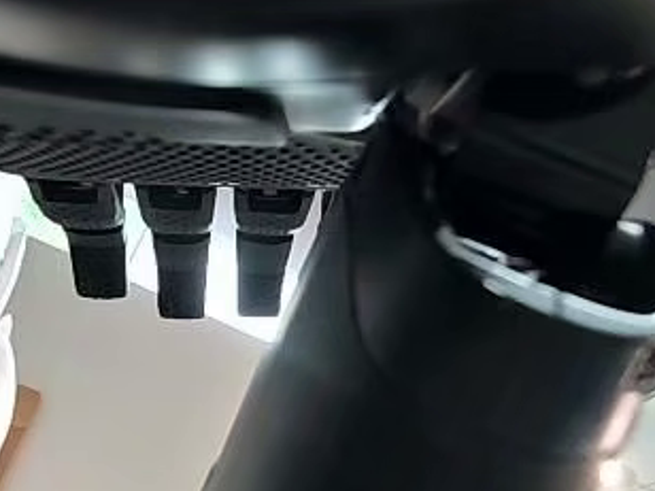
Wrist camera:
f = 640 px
In camera coordinates, point 281,149 has a depth of 0.082 m.
Depth comparison of point 511,158 and point 79,232: the farther is point 79,232.
Looking through the camera, point 347,404 is about 0.061 m away.
Measured from the camera, point 96,264 is 0.170 m away.
The range from the camera to point 49,430 is 1.574 m.
The depth of point 556,198 is 0.063 m.
